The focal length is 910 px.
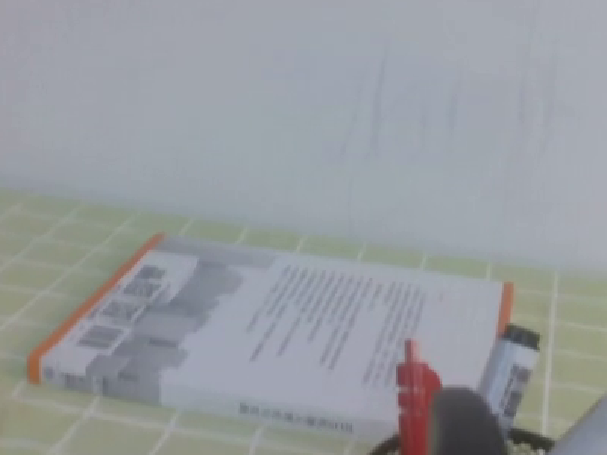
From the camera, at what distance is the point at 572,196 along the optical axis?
2.151 feet

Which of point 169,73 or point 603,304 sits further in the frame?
point 169,73

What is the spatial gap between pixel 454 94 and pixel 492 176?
0.215 ft

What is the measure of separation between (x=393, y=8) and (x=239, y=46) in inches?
4.63

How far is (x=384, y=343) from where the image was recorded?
1.769ft

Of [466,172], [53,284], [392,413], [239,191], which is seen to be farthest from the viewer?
[239,191]

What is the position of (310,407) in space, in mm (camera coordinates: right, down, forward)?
(4, 95, 479)

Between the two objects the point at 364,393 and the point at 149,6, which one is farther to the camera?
the point at 149,6

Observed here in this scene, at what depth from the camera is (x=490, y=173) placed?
0.665 meters

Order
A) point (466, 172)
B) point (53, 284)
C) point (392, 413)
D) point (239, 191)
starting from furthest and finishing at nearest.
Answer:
point (239, 191)
point (466, 172)
point (53, 284)
point (392, 413)

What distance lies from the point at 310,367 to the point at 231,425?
0.191 feet

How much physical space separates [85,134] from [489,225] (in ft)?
1.078

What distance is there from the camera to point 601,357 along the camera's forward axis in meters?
0.565

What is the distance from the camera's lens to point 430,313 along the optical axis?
22.64 inches

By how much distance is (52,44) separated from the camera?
72.3cm

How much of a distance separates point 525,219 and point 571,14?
0.476ft

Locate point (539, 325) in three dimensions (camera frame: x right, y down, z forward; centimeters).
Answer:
(15.4, 6.4, 59.9)

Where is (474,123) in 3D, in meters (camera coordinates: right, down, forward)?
(0.120, -0.073, 0.656)

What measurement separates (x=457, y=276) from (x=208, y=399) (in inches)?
8.47

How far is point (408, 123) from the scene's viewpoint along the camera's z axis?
668 millimetres

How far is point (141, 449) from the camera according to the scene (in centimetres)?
46.1

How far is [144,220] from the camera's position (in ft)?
2.408
